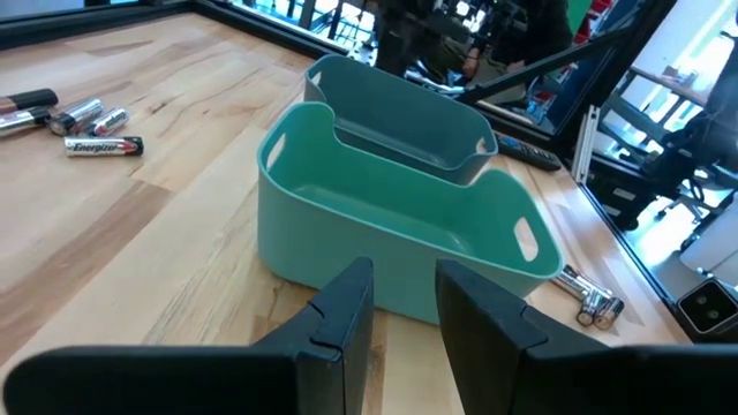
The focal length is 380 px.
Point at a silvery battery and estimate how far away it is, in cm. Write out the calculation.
Location: (100, 127)
Edges: (87, 135), (127, 112)
Span in the image = √((127 − 87)² + (135 − 112)²) = 46 px
Real span ≈ 3.7 cm
Distance = focal length × real span ÷ span in the image = 380 × 3.7 ÷ 46 = 30.6 cm
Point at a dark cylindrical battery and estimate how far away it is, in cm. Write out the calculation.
Location: (67, 121)
Edges: (51, 131), (101, 102)
Span in the image = √((101 − 51)² + (131 − 102)²) = 58 px
Real span ≈ 4.2 cm
Distance = focal length × real span ÷ span in the image = 380 × 4.2 ÷ 58 = 27.5 cm
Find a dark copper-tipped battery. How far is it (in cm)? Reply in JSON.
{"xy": [42, 97], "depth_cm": 28.3}
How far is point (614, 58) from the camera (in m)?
0.737
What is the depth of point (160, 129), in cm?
32.2
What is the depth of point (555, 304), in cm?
32.7
